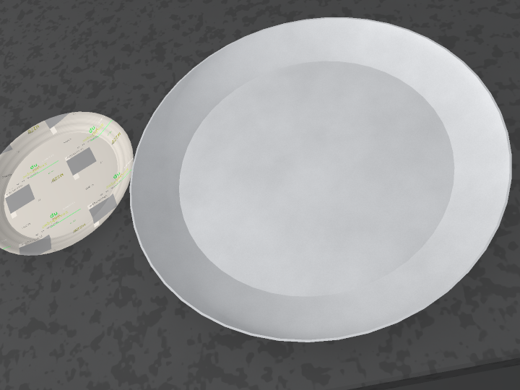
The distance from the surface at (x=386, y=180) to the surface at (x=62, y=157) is 27 centimeters.
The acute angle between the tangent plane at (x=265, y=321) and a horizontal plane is 28 deg.
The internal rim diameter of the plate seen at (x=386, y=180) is 27 centimeters.
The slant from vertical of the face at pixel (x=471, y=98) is 61 deg.
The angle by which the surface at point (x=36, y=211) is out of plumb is 90 deg.
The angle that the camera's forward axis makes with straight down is 32 deg.
